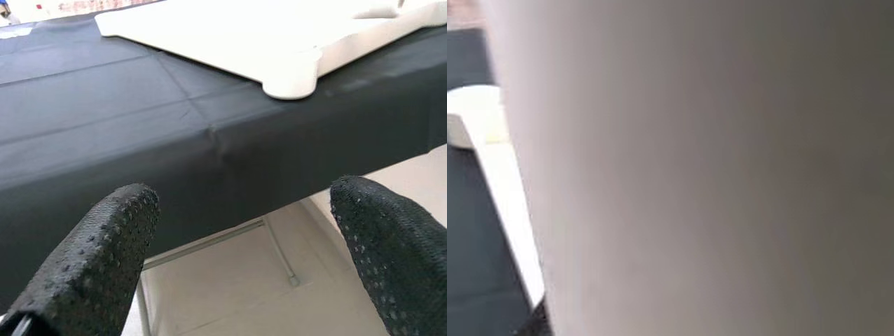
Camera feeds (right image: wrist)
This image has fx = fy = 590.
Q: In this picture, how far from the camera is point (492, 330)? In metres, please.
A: 0.304 m
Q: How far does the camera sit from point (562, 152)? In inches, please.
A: 2.1 in
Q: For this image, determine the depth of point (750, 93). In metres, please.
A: 0.047 m
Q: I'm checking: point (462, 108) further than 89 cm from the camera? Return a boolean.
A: false
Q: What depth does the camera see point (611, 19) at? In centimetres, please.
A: 4.8 cm
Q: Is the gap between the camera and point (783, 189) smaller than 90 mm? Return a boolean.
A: true
